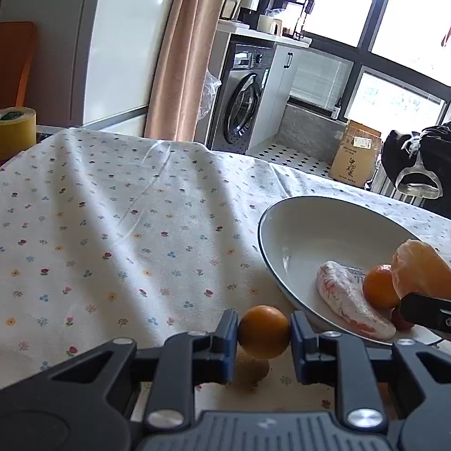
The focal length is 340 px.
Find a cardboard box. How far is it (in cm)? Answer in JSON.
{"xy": [354, 163], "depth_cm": 242.7}
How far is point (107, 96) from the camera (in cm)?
87.9
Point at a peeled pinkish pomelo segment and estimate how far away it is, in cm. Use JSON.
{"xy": [339, 289], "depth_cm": 26.8}
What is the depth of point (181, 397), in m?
0.066
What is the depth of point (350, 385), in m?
0.071
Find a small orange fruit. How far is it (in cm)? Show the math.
Location: (379, 293)
Edges: (374, 267), (384, 309)
Apparent size = √((384 - 374)² + (309 - 267)²) = 43 px
True size ≈ 3.8 cm
Distance = focal length × true size / apparent size = 340 × 3.8 / 43 = 30.0 cm
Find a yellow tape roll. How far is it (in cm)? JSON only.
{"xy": [8, 127], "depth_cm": 32.4}
